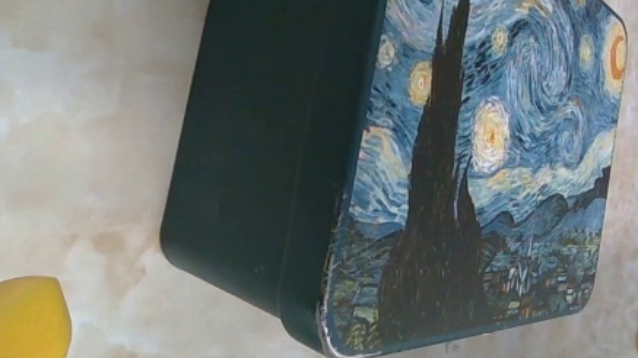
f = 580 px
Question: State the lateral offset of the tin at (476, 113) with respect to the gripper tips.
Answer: 35 millimeters to the right.

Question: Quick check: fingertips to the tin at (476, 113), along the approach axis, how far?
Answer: Approx. 79 millimeters.

